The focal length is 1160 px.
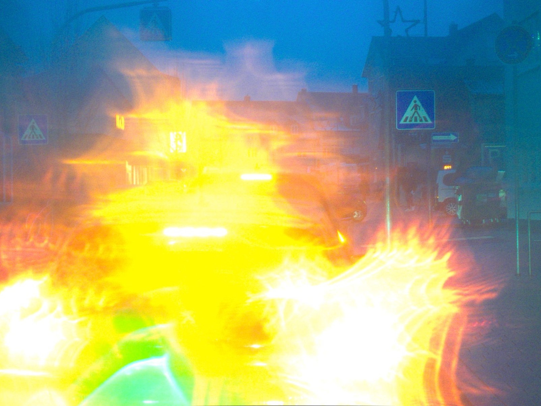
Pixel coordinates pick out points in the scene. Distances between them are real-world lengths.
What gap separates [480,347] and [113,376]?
6580mm

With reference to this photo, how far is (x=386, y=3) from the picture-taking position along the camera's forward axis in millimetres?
21985

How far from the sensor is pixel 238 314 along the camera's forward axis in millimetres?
4333

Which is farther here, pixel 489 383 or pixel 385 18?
pixel 385 18

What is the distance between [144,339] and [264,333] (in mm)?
440

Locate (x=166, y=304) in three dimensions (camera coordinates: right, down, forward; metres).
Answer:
(-0.39, 0.38, 4.33)

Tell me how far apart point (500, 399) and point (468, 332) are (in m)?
3.41

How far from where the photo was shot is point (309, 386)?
4.27 m

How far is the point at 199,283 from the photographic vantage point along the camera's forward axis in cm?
460

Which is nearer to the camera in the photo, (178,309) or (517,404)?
(178,309)

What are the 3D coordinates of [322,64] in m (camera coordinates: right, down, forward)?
(0.99, -2.63, 22.19)

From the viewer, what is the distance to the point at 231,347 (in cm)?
420

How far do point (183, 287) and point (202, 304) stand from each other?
16 centimetres

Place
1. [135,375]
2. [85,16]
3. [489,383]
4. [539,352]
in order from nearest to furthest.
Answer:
[135,375] < [489,383] < [539,352] < [85,16]

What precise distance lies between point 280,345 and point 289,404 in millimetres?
215

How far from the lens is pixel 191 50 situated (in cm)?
2865

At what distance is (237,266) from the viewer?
4614 mm

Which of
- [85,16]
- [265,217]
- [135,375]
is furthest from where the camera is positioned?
[85,16]

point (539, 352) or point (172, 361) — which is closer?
point (172, 361)

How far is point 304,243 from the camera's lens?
4.78 m

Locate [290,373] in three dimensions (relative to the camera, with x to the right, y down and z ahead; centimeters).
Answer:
(7, 62, 426)

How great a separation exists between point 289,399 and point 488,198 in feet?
96.8

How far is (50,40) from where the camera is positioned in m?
28.6
